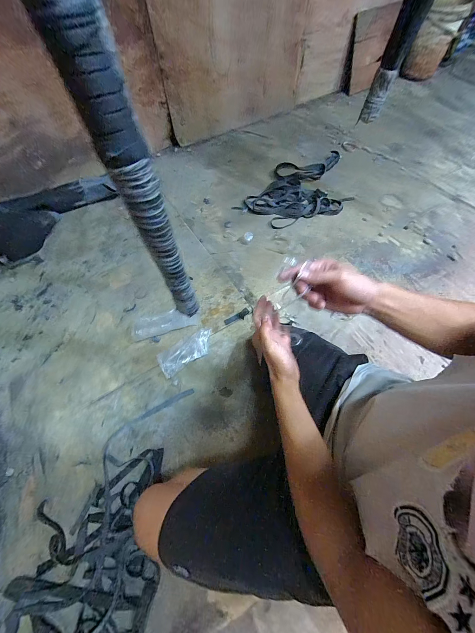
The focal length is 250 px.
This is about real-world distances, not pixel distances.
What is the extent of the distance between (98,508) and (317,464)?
63.7cm

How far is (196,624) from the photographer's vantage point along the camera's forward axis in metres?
0.545

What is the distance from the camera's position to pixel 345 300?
1.235 feet

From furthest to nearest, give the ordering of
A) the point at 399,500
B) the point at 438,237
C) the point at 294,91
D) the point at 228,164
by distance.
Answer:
the point at 294,91 → the point at 228,164 → the point at 438,237 → the point at 399,500

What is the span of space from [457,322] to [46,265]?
4.518 ft

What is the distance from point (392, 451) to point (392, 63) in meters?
1.261

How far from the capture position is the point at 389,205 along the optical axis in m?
1.244

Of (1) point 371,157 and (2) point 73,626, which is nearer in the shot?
(2) point 73,626

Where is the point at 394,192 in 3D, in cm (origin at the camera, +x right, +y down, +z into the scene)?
(83.5, -65.8, 130.3)

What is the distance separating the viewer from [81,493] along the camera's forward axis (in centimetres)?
66.3

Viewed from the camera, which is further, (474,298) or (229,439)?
(474,298)

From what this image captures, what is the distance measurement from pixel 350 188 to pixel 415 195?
0.345 meters

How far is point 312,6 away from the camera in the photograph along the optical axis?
1304mm

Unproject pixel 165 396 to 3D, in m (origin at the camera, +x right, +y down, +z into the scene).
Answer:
(-0.229, 0.254, 0.780)

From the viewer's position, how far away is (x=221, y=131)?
1.681 metres

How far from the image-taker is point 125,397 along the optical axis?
0.779 metres

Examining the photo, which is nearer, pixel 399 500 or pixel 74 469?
pixel 399 500

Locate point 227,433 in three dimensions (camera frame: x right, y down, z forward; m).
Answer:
(-0.031, 0.349, 0.733)

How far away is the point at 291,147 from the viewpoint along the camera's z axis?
149.7 cm

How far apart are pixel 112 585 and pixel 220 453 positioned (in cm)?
35.4

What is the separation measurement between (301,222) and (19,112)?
4.165ft

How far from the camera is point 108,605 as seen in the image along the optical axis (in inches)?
21.42

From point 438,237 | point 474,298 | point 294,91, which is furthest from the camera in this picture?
point 294,91
